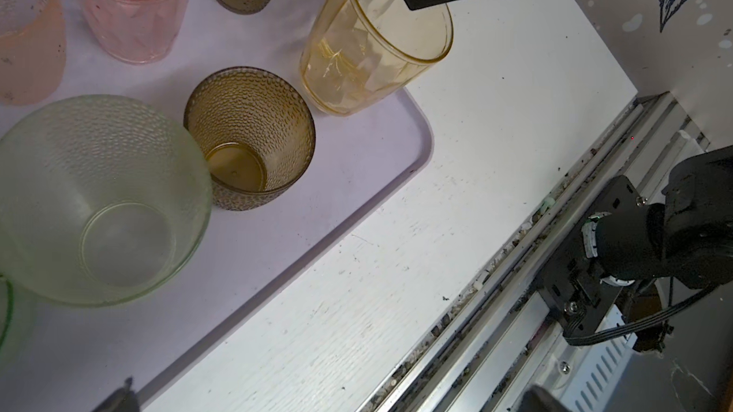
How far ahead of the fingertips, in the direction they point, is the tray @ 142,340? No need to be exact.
11 cm
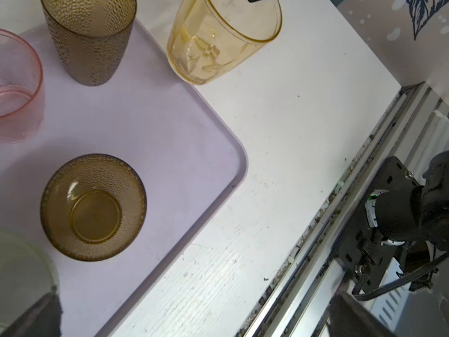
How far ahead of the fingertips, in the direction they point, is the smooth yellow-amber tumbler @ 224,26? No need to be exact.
18 cm
